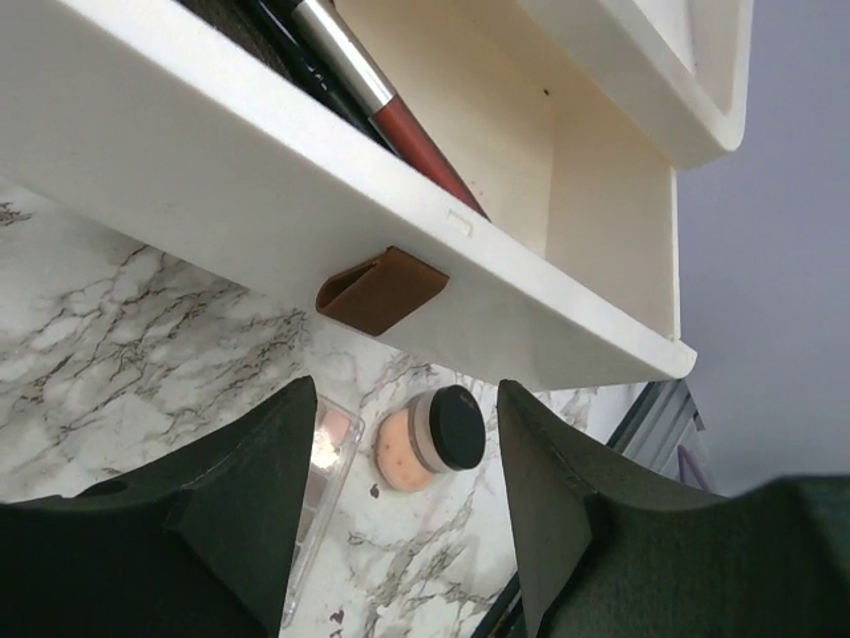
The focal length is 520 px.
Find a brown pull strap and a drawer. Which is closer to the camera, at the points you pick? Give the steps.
Brown pull strap: pixel (376, 293), depth ≈ 14.2 cm
Drawer: pixel (140, 120), depth ≈ 10.0 cm
Comparison: 10.0 < 14.2
Closer to the camera: drawer
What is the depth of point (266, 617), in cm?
10.3
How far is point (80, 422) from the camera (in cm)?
25.6
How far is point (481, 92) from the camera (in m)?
0.255
